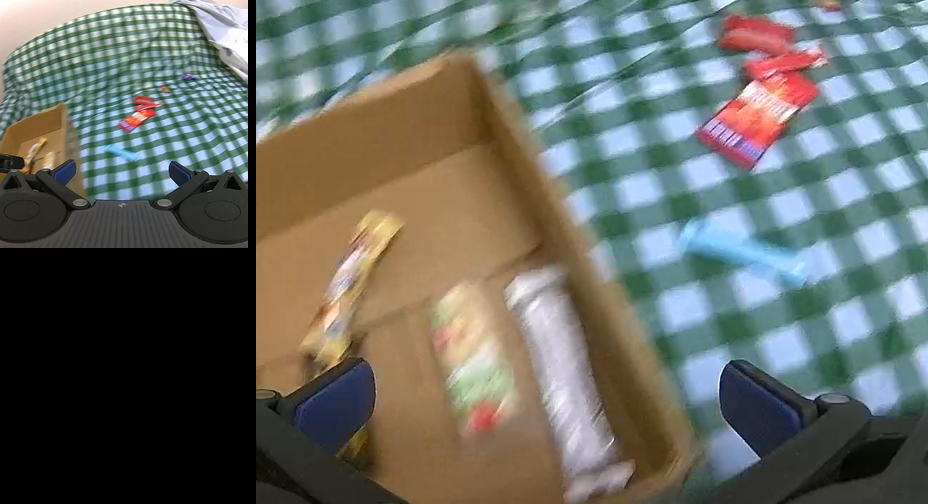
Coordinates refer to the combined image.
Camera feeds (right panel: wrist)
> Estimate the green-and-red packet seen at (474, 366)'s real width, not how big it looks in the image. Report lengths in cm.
4.5 cm
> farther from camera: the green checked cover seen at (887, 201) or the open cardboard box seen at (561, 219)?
the green checked cover
